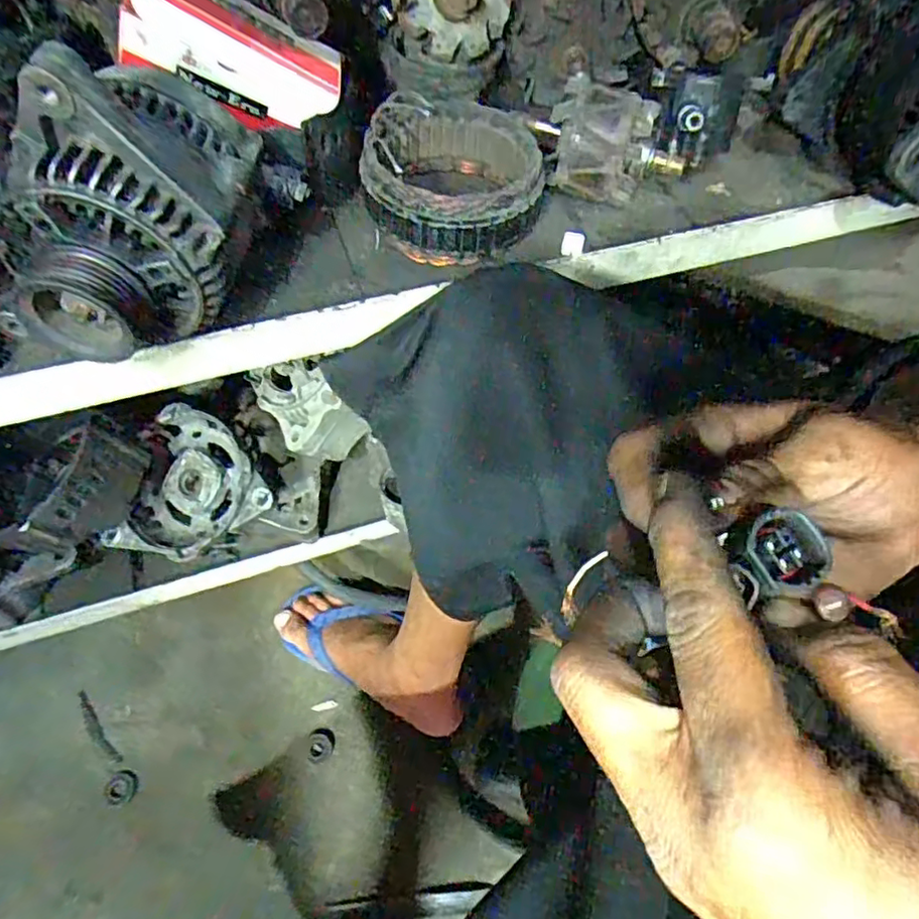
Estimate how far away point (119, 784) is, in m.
0.670
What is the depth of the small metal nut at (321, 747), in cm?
69.7
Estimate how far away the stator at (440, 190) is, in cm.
46.8
